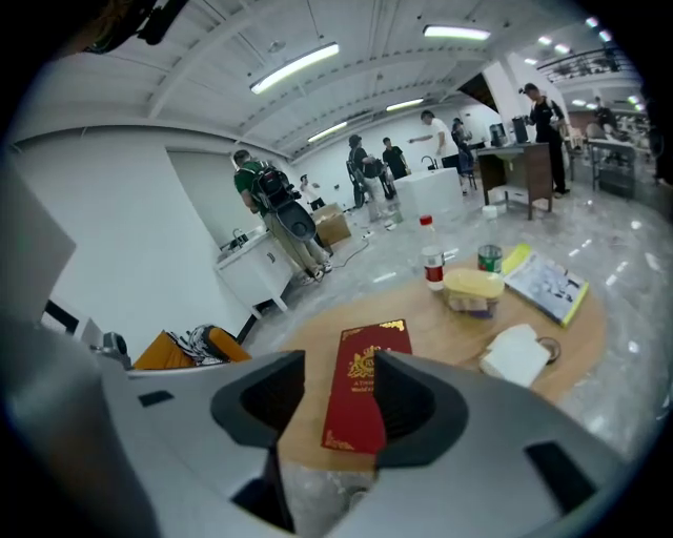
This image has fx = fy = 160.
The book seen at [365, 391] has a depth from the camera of 25.7 centimeters.
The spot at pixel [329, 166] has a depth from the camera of 442.6 centimeters.
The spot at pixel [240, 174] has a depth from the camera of 122.4 centimeters.
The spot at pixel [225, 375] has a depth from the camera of 6.1 centimeters.
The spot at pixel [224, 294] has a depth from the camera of 145.9 centimeters.
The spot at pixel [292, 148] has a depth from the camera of 389.9 centimeters.
